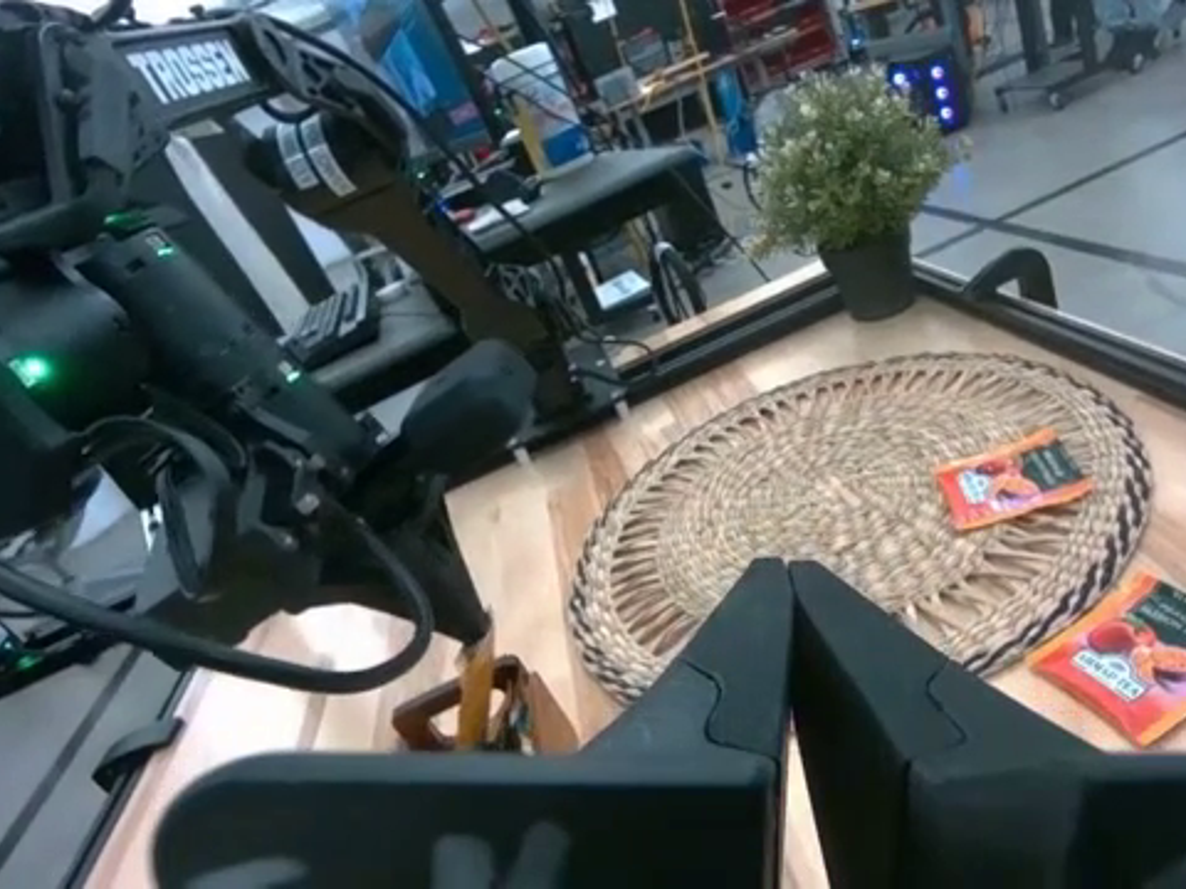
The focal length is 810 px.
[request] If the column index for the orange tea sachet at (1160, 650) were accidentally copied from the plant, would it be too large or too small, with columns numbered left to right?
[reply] too small
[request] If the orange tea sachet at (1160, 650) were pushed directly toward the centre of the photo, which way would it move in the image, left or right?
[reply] left
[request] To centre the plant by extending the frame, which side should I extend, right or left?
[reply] right
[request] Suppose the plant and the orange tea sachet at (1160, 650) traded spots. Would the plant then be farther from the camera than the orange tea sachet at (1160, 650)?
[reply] no
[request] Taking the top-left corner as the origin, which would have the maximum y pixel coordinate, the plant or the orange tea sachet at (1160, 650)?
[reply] the orange tea sachet
